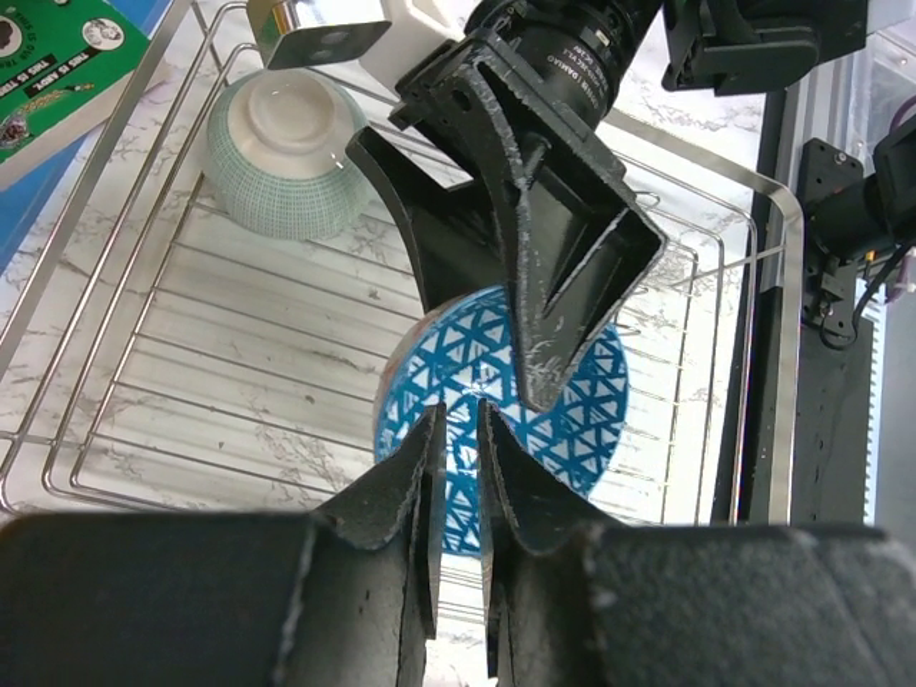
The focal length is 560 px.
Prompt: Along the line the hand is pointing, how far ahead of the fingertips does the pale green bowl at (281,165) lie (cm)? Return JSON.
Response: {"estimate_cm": 20.2}

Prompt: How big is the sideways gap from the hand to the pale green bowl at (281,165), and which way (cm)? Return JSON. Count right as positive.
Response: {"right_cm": -10.3}

